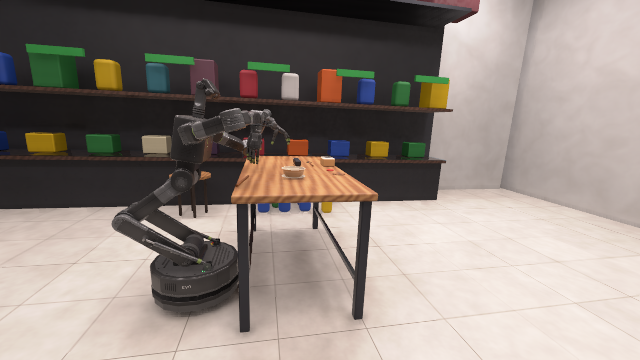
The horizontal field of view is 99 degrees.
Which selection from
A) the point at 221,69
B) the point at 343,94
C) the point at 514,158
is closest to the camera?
the point at 221,69

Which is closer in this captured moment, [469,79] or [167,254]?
[167,254]

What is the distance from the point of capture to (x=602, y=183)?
3.784 meters

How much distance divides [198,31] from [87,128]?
1941 millimetres

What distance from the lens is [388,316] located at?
1.666m

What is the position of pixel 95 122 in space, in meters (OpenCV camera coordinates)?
(-2.958, -0.758, 3.621)

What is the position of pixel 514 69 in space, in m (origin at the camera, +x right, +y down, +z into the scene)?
(3.422, -1.944, 4.836)

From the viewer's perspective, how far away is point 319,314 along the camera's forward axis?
1.660m

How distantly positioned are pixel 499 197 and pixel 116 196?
569.8 cm

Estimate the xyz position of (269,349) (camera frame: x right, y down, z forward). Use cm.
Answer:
(-25.6, 85.9, 139.3)

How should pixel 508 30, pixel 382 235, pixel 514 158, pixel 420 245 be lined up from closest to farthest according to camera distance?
pixel 420 245, pixel 382 235, pixel 508 30, pixel 514 158

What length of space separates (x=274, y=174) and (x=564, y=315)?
205.9 cm

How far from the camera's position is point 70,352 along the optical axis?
1329mm

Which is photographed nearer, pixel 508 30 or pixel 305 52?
pixel 305 52

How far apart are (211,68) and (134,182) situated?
1698 millimetres

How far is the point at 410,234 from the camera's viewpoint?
9.608 feet

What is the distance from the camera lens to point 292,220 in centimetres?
320.1

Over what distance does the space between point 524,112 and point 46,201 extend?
7242 mm

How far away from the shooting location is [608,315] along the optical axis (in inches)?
69.10

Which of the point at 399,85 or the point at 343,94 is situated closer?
the point at 399,85

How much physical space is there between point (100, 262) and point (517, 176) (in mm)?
6120

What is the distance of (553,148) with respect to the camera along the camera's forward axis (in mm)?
4421

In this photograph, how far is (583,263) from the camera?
243.6cm
